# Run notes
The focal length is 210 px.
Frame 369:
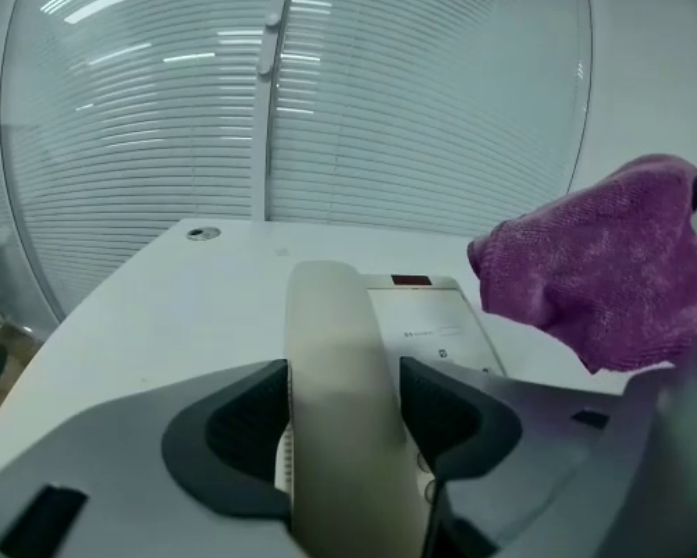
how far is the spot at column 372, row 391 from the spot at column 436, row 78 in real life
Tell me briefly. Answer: About 0.619 m apart.
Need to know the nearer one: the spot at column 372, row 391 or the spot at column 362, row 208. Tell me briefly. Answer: The spot at column 372, row 391 is nearer.
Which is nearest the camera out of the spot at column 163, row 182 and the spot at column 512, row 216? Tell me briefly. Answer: The spot at column 163, row 182, I think.
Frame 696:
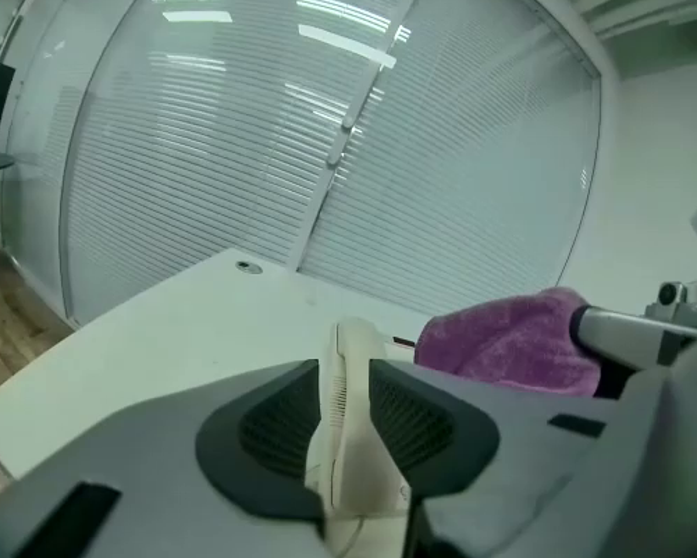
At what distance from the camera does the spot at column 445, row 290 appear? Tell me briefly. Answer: I'd say 0.705 m.
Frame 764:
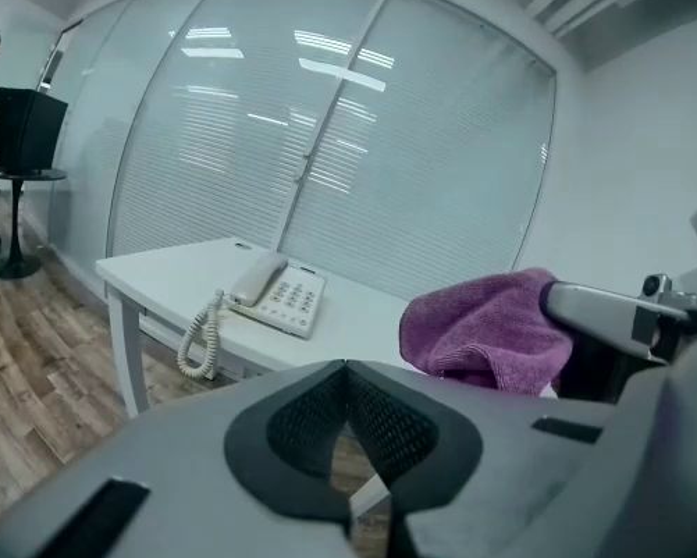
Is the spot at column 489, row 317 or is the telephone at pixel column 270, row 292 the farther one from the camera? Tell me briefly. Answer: The telephone at pixel column 270, row 292, by depth.
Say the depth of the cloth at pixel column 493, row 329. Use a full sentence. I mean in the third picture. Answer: The cloth at pixel column 493, row 329 sits about 0.124 m away.
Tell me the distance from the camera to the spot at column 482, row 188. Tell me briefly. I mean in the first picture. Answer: Its depth is about 0.534 m.
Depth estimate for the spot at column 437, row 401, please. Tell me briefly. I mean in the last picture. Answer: Roughly 0.070 m.
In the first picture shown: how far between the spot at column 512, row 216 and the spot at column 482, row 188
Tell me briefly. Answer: My estimate is 0.198 m.
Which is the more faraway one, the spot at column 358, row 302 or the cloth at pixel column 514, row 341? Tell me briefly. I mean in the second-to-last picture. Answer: It would be the spot at column 358, row 302.
